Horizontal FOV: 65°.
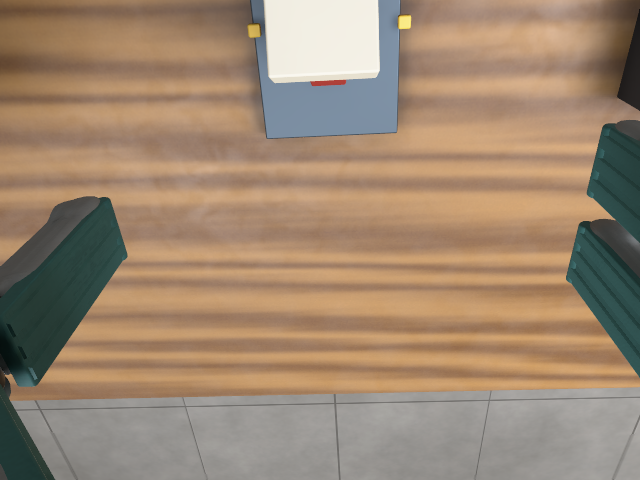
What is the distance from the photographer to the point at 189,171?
0.58m

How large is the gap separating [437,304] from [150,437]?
1.83 metres

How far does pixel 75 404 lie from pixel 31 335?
2.22 metres

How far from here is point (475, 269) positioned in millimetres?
643

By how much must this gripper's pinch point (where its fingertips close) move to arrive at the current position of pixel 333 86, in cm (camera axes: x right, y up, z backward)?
(0.7, 14.9, -37.2)

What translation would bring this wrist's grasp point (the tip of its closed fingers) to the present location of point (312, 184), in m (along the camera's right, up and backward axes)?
(-0.015, 0.059, -0.454)

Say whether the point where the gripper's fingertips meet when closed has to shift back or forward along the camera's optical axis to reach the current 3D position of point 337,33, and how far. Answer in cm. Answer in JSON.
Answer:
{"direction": "forward", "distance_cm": 19.3}

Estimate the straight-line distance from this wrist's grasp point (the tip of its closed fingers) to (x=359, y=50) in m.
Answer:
0.23

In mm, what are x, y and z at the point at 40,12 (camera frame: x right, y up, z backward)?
(-276, 225, -492)

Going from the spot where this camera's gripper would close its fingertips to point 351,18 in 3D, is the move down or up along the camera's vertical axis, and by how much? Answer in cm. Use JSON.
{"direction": "up", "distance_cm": 13.7}

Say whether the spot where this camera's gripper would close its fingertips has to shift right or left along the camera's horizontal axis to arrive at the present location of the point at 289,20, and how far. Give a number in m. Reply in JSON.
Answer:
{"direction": "left", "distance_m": 0.026}

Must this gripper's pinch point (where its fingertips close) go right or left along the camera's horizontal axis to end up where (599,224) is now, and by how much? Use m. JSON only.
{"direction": "right", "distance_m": 0.063}

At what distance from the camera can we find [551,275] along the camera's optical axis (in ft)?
2.12

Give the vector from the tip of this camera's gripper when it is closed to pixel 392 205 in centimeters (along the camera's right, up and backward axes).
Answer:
(8.0, 3.5, -46.6)

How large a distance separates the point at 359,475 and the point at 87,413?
118.7 centimetres

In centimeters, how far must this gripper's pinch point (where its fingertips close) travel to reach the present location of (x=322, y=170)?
45.0

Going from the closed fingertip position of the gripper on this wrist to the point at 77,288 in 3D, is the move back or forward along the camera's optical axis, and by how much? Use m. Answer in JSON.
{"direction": "back", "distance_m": 0.019}

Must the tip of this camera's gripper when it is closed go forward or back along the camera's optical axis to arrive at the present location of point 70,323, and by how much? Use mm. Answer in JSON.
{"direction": "back", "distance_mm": 22}

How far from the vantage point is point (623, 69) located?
50.8 centimetres

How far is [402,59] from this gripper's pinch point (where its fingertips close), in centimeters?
42.5
